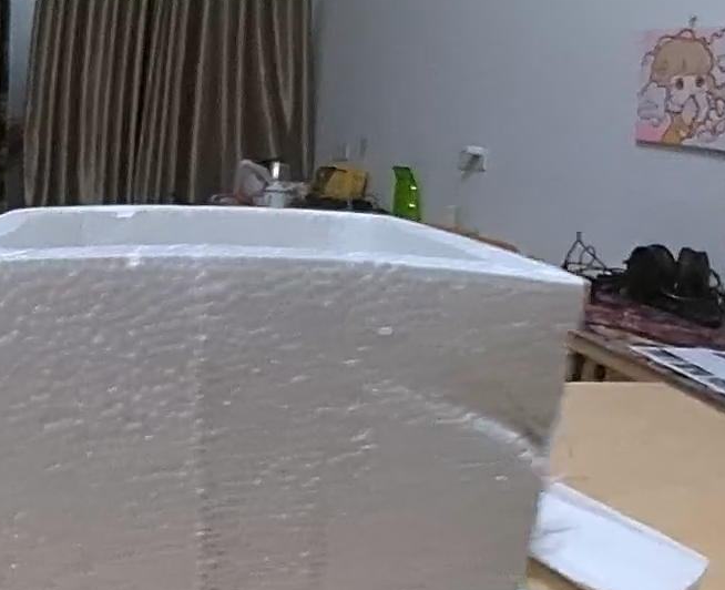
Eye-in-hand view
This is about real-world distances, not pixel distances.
Q1. how far away is the spot at pixel (x=572, y=238) from the spot at pixel (x=691, y=311)
Roughly is fine. Say it as you would aloud.
A1. Two feet

Q2. What depth does the camera see the spot at pixel (x=583, y=8) at? Roughly is fine. Say it as you would aloud.
A2. Six feet

Q3. Find a white foam box and give the pixel.
A3. (x=225, y=472)

